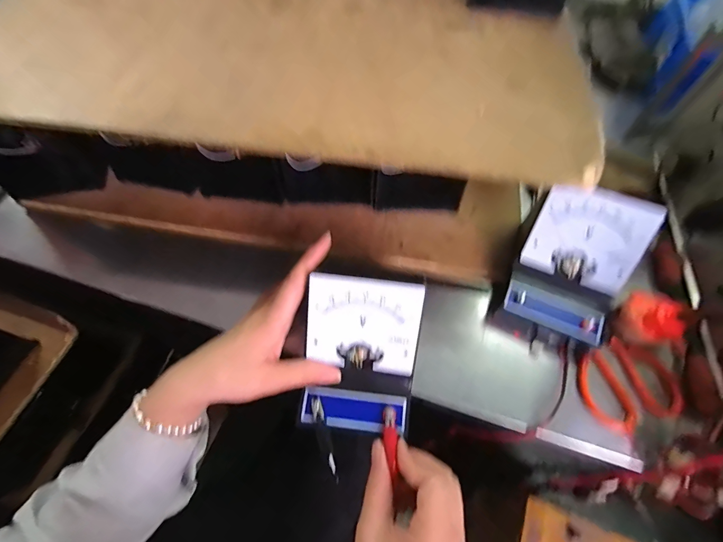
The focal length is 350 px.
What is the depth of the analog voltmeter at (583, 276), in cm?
33.4
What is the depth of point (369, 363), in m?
0.248
